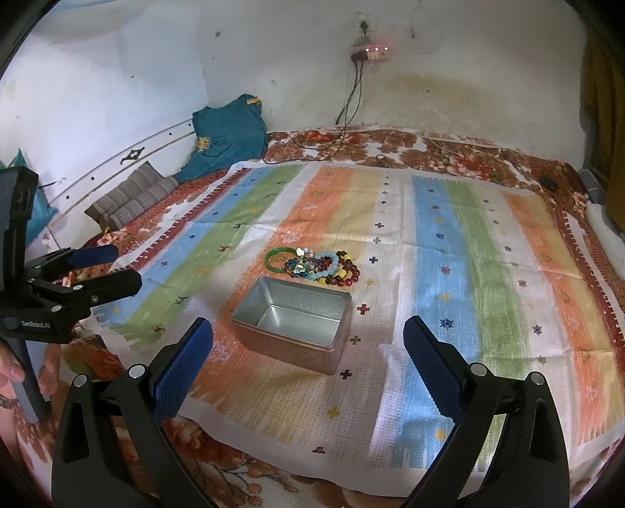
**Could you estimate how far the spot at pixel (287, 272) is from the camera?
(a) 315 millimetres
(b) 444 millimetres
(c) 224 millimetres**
b

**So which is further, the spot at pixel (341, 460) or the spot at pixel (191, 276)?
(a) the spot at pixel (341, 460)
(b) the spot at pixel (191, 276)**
b

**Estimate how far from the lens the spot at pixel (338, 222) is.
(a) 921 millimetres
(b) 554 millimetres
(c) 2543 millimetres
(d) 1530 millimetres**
b

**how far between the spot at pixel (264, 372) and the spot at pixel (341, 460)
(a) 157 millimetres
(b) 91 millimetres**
a

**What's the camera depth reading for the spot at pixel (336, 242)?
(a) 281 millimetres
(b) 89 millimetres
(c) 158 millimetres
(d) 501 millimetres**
d

